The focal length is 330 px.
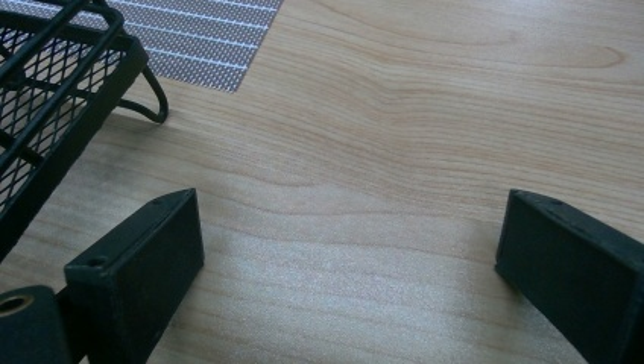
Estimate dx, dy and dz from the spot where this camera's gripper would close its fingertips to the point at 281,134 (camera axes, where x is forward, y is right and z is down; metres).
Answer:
(0.008, -0.023, -0.024)

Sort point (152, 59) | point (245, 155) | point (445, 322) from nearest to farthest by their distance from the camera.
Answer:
point (445, 322), point (245, 155), point (152, 59)

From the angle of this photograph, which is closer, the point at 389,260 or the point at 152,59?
the point at 389,260

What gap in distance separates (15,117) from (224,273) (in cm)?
10.3

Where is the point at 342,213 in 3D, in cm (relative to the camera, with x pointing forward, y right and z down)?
(10.6, 0.7, 1.0)

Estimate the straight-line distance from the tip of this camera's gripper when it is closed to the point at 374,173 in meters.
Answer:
0.013

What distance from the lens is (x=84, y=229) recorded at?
0.339 feet

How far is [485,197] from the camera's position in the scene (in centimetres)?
10.9

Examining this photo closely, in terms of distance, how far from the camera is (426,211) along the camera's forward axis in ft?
0.349

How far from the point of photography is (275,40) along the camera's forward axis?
14.3 cm

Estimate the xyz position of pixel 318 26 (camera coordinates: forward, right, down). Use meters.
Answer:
(0.146, -0.001, -0.069)

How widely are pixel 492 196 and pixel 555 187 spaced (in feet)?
0.073

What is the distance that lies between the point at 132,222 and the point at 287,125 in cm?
6.7

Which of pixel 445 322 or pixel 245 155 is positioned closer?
pixel 445 322

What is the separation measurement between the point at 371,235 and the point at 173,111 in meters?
0.087

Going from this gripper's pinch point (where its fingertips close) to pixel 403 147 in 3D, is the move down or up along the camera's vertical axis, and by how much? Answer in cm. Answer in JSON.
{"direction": "up", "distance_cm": 1.9}

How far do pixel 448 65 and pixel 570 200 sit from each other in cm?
6.8

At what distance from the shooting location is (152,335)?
64mm

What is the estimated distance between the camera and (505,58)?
138 mm

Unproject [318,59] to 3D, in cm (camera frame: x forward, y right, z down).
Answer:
(13.7, -0.1, -5.1)

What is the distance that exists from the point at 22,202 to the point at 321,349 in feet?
0.257

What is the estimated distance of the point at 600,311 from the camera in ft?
0.198

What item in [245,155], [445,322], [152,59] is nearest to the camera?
[445,322]

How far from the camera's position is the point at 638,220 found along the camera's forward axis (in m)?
0.105

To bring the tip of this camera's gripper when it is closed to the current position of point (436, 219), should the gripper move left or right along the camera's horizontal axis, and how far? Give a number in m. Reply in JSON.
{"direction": "right", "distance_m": 0.028}

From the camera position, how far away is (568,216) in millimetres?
70

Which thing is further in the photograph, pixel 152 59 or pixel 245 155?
pixel 152 59
